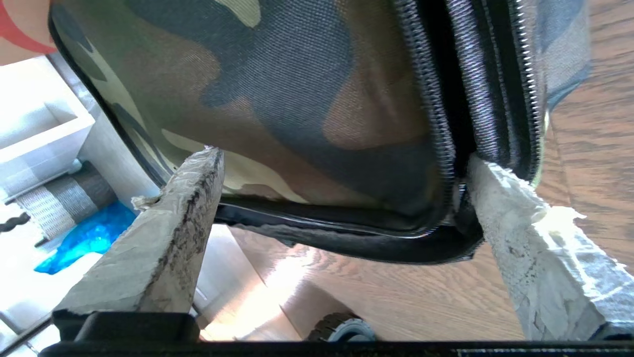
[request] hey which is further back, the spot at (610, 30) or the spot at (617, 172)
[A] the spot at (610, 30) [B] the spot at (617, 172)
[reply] B
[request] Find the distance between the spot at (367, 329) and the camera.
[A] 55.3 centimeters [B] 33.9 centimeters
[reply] A
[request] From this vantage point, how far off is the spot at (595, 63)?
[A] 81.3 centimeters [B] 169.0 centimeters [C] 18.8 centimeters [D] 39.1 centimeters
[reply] C
